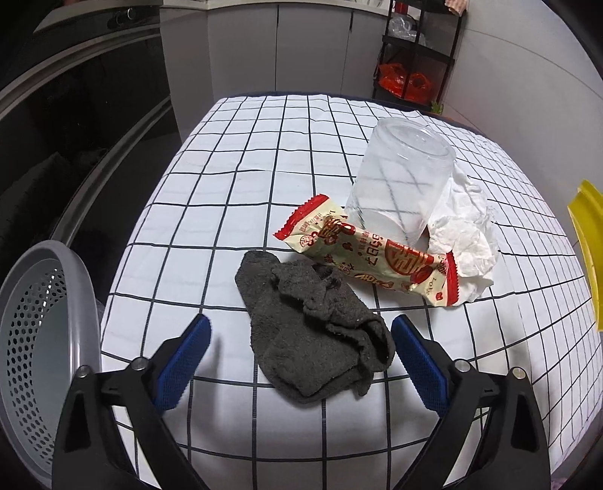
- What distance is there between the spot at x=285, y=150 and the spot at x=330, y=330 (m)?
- 0.213 metres
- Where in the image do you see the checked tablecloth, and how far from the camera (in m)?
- x=245, y=196, 0.201 metres
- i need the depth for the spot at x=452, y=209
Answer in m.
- 0.157 metres
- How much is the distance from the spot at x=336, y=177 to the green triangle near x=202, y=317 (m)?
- green triangle not visible
